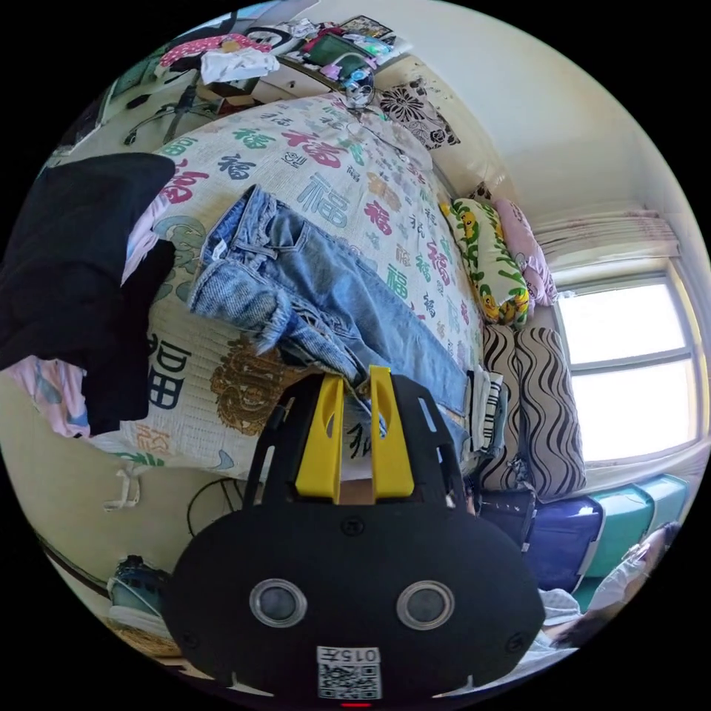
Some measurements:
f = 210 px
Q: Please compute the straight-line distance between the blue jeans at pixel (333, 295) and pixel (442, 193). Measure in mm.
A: Roughly 1525 millimeters.
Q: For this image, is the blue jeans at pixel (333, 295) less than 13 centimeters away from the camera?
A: No.
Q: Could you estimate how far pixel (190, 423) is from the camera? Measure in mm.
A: Approximately 206 millimeters.
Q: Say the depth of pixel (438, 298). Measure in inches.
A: That's 28.5 inches.
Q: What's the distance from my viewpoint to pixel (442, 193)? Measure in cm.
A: Depth: 113.6 centimeters.
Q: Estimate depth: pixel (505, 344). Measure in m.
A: Maybe 1.091 meters.
